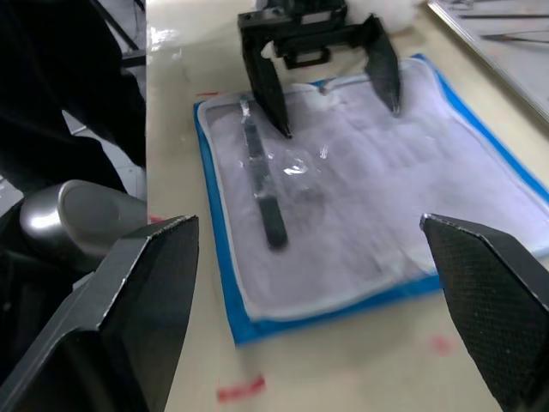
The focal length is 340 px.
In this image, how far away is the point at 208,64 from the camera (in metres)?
0.280

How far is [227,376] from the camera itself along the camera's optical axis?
142 millimetres

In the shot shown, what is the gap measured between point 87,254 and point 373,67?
293 millimetres

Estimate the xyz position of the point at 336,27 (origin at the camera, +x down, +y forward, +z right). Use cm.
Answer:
(-11.5, 22.4, 3.9)

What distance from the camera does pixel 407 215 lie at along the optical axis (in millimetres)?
181

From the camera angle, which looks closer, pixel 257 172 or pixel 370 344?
pixel 370 344

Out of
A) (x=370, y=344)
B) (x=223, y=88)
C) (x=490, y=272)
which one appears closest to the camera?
(x=490, y=272)

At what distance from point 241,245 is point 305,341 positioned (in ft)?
0.187

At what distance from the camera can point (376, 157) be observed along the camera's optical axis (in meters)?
0.208

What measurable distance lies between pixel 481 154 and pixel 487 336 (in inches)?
6.67

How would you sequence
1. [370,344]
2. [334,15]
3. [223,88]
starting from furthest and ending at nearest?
[223,88] > [334,15] > [370,344]

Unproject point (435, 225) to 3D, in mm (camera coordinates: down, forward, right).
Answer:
(7, 98, 46)

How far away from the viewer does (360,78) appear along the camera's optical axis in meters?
0.250

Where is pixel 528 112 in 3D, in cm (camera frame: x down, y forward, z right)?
(-6.0, 23.1, 17.2)

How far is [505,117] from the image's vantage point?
228 mm

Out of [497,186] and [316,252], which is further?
[497,186]

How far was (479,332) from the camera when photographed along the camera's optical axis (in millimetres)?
73

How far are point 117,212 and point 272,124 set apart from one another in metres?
0.225

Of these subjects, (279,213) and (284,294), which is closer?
(284,294)

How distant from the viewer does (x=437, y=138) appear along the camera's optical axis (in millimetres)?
217

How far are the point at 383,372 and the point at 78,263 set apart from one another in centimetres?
28.9

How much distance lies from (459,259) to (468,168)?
0.468ft

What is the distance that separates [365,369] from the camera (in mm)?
139
